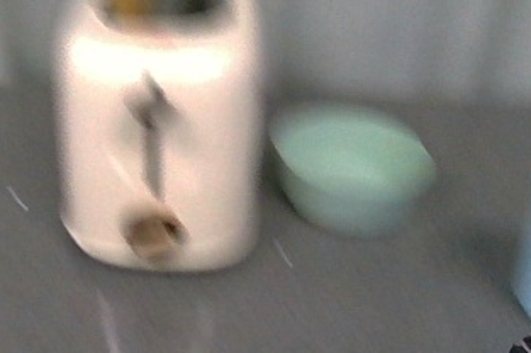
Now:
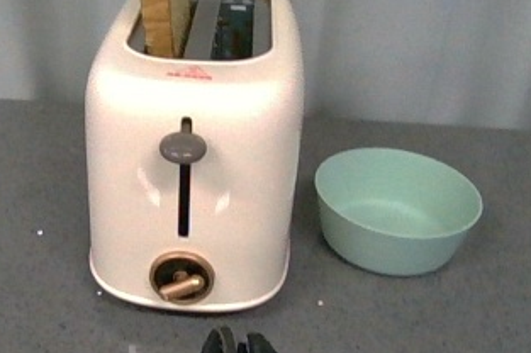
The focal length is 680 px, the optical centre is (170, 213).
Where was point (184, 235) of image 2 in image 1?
[154, 195]
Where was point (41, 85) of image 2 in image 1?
[15, 64]
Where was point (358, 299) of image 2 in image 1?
[320, 253]
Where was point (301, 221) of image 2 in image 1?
[266, 184]
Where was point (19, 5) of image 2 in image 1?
out of view
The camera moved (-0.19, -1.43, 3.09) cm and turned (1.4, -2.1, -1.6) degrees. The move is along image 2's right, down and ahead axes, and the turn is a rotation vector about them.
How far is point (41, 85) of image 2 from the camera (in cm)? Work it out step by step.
In image 1: (15, 64)
Lens distortion: small
Corrected for the turn = (15, 64) rotated by (-1.4, 2.1, 1.6) degrees = (46, 79)
Disparity in y = 79 - 85 = -6 px, too small to triangulate
Estimated depth ~ 72.8 cm
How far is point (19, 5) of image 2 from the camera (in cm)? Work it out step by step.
In image 1: out of view, so can't triangulate
Estimated depth ~ 67.1 cm
